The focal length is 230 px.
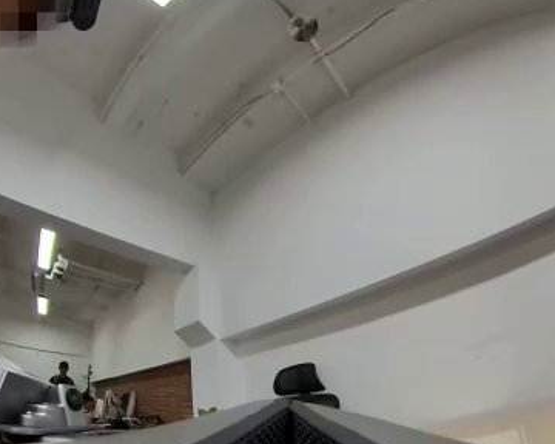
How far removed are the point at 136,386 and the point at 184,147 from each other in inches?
136.77

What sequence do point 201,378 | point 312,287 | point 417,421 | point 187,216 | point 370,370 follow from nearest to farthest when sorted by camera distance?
point 417,421
point 370,370
point 312,287
point 201,378
point 187,216

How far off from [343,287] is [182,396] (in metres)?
2.194

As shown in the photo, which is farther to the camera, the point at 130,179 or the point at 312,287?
the point at 130,179

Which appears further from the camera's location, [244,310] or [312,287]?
[244,310]

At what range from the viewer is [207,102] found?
2129 mm

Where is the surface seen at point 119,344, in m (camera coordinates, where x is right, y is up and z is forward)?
(-2.988, -2.109, 3.448)

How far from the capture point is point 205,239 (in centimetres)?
225.5

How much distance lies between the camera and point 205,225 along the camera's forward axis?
235.2cm

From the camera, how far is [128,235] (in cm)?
164.9

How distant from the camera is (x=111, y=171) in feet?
5.936

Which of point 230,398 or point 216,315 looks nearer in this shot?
point 230,398

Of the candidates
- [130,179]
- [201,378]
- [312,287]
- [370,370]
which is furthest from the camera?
[130,179]

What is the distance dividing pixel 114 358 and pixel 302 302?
4375mm

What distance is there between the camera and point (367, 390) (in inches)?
38.04

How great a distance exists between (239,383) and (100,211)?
67.38 inches

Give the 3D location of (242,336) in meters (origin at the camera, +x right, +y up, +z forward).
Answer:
(-0.279, -0.878, 1.641)

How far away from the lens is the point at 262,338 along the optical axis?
1.584 metres

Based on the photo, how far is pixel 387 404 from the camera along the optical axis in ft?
2.841

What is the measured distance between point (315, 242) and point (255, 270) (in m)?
0.541

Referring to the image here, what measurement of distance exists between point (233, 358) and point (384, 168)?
5.844 ft

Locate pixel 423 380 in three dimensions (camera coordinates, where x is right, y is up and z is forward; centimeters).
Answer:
(71.4, -72.8, 83.1)

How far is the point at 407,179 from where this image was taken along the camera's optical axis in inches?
49.28
